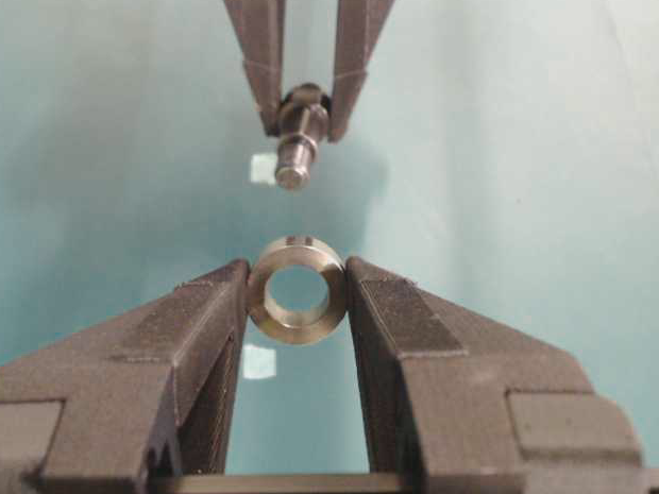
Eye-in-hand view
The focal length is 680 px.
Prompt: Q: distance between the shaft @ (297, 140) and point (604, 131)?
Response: about 18.1 cm

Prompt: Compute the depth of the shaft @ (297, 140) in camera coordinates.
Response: about 16.5 cm

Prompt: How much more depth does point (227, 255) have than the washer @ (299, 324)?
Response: about 8.3 cm

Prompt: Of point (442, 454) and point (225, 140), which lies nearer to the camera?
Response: point (442, 454)

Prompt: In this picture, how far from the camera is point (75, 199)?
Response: about 24.7 cm

